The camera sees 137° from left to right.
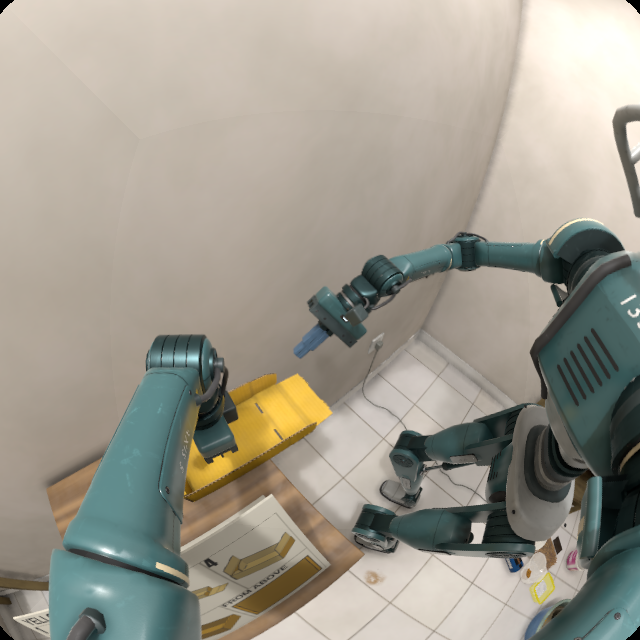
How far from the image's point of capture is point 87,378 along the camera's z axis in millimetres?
290

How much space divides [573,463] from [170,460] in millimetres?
490

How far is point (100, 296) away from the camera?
25.7 centimetres

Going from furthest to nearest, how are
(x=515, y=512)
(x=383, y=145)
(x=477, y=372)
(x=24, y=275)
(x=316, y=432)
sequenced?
(x=477, y=372), (x=316, y=432), (x=383, y=145), (x=515, y=512), (x=24, y=275)

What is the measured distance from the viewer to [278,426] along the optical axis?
19.41 inches

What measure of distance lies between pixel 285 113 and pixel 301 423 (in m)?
0.534

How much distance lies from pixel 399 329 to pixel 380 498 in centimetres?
84.7

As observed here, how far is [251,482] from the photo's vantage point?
0.406m

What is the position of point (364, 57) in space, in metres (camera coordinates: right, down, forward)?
(0.073, -0.429, 0.281)

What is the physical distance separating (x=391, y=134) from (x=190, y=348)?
1.756ft

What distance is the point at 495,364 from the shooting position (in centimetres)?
139.4

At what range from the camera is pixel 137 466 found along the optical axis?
0.322ft

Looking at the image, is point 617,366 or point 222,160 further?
point 222,160

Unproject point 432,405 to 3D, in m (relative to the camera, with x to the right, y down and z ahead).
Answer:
(0.660, 0.502, 1.417)

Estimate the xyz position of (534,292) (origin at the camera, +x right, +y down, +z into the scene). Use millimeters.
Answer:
(1103, -141, 1058)

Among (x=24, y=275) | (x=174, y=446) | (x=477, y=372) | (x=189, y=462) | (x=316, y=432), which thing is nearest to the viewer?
(x=174, y=446)

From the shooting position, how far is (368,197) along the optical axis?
525 mm

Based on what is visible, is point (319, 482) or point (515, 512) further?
point (319, 482)

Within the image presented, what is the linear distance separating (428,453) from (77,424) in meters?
0.855

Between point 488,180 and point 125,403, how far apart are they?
1578 mm

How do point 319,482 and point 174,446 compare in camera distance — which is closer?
point 174,446

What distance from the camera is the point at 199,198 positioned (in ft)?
0.949

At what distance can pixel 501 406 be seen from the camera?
1.430 metres
